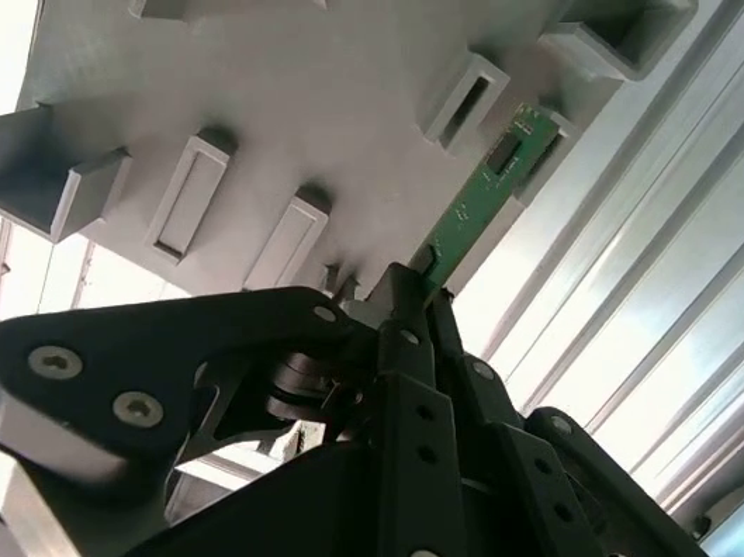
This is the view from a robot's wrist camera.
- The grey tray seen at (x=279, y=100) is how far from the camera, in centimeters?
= 22.7
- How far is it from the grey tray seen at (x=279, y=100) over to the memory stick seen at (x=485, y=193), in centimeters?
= 11.4
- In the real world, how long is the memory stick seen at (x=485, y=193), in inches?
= 2.2
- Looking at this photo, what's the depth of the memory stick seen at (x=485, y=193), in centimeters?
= 15.7
